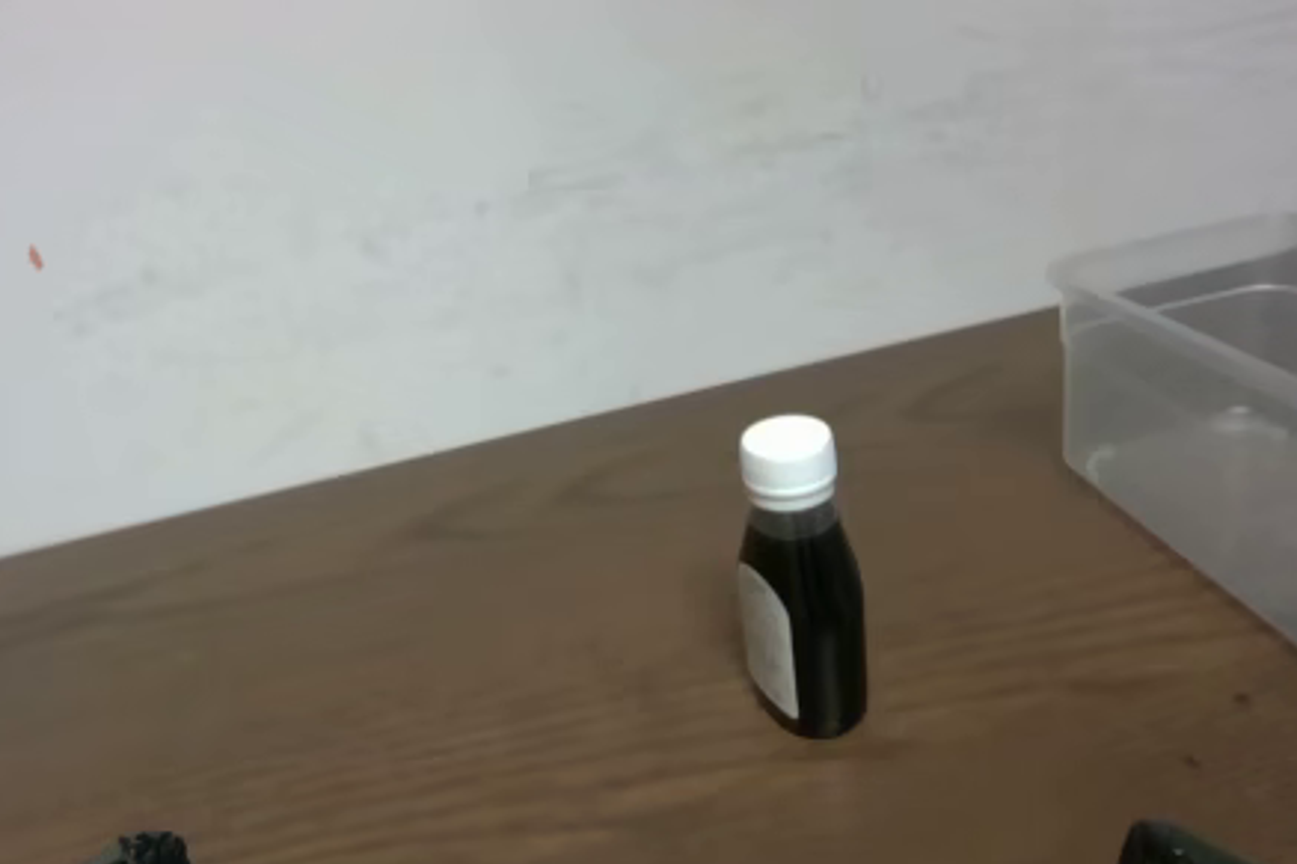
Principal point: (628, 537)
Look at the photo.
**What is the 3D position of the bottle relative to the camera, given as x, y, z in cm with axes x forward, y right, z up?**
[31.3, 5.4, -1.3]

